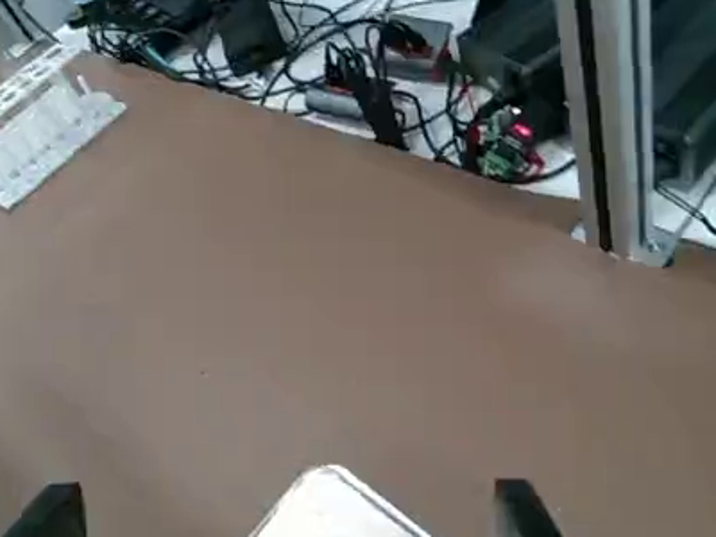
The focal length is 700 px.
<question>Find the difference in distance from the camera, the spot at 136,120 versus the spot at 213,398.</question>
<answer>approx. 34.8 centimetres</answer>
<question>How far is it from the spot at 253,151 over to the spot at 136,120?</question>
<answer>approx. 23.4 centimetres</answer>
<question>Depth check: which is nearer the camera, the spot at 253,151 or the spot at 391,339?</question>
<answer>the spot at 391,339</answer>
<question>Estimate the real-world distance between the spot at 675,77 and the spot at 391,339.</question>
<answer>approx. 33.0 centimetres</answer>
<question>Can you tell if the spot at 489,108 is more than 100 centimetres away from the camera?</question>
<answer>nope</answer>
